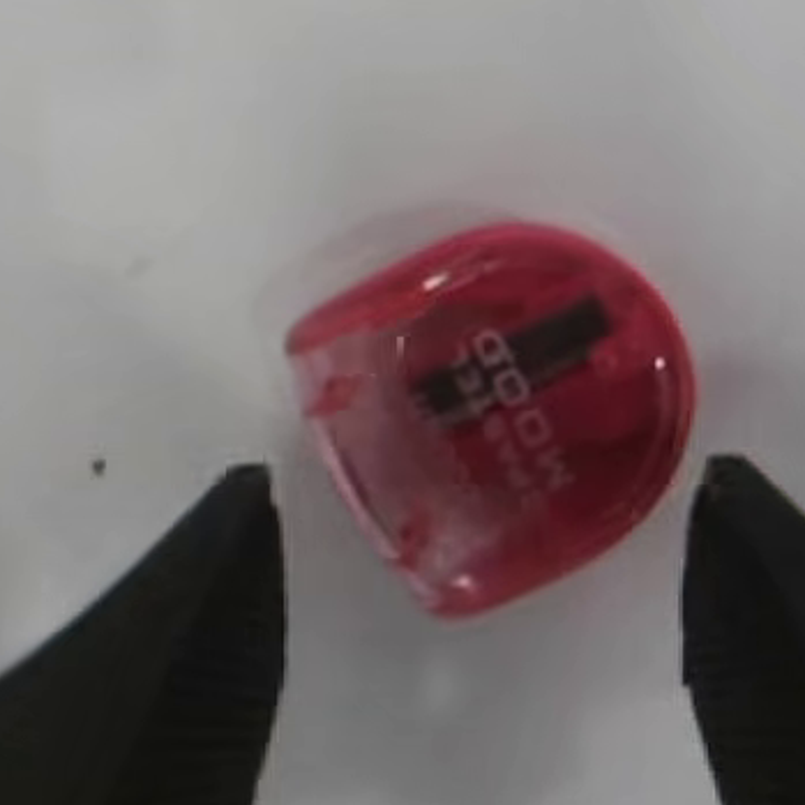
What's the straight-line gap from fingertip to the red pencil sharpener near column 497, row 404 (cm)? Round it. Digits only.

1

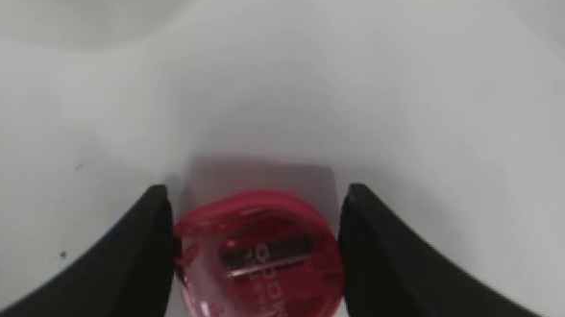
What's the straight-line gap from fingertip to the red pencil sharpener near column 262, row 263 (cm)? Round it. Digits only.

2

